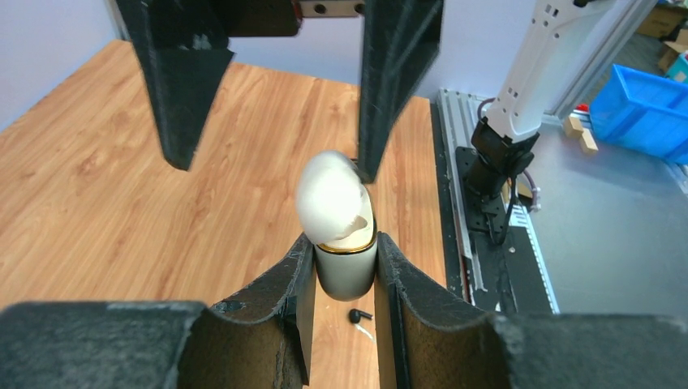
nearest pick (the white case at x=344, y=271, the spot at x=556, y=283): The white case at x=344, y=271
depth order the spot at x=79, y=68 vs the spot at x=19, y=142 - farther: The spot at x=79, y=68
the spot at x=116, y=80 distance from lens: 666 millimeters
the spot at x=164, y=118 to the spot at x=556, y=283 dist: 565 millimeters
the spot at x=164, y=118/the spot at x=593, y=190 closer to camera: The spot at x=164, y=118
depth to the spot at x=581, y=105: 865 millimeters
